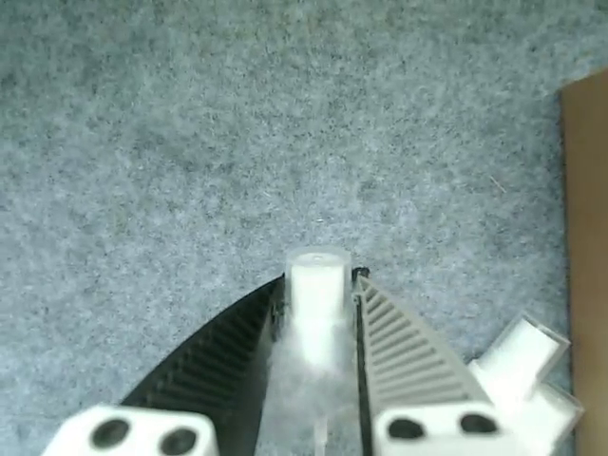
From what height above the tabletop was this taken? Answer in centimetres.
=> 15.4 centimetres
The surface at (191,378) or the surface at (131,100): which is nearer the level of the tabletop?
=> the surface at (131,100)
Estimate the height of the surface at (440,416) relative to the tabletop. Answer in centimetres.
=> 8.4 centimetres
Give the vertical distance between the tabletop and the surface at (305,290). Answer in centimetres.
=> 3.7 centimetres
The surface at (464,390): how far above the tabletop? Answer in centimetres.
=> 7.5 centimetres
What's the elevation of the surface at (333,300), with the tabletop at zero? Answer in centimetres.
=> 3.7 centimetres
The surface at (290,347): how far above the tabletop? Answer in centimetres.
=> 4.0 centimetres
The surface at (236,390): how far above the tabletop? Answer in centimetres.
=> 7.3 centimetres
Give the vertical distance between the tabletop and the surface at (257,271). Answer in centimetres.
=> 0.0 centimetres
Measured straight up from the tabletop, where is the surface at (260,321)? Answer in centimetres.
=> 4.9 centimetres
